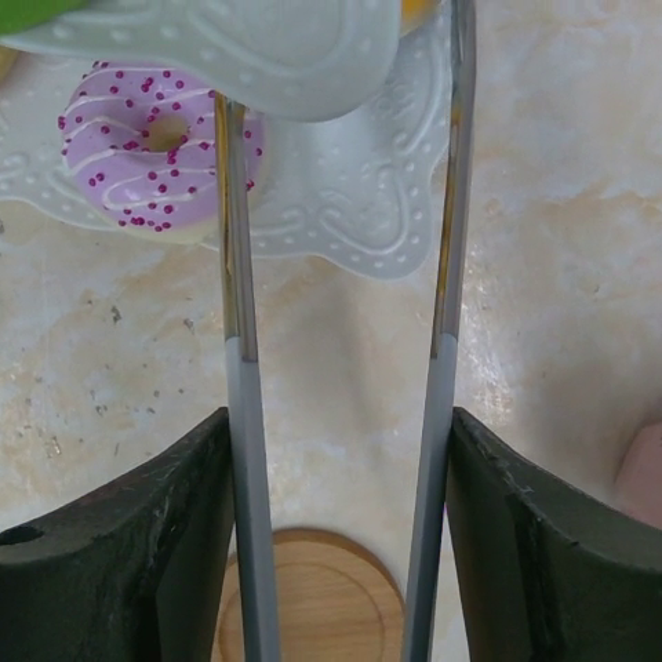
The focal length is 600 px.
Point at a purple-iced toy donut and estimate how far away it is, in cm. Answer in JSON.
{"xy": [141, 168], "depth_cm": 18.5}
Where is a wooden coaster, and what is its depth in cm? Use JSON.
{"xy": [339, 600], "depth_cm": 25.2}
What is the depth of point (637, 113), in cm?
23.5
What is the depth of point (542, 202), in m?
0.238
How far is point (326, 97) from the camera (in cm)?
8.8
